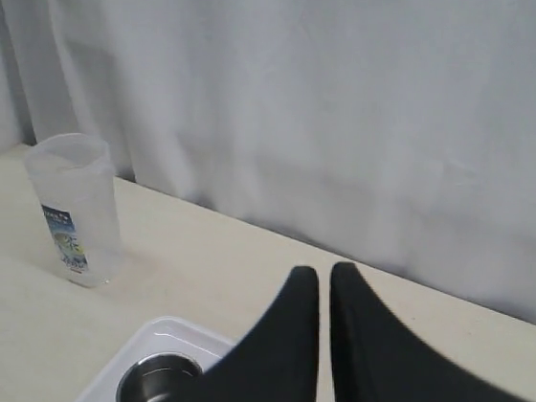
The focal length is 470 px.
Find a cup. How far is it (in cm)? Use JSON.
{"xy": [69, 193], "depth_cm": 49.5}
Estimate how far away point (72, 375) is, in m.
0.488
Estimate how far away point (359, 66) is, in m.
0.506
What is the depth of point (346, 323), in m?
0.087
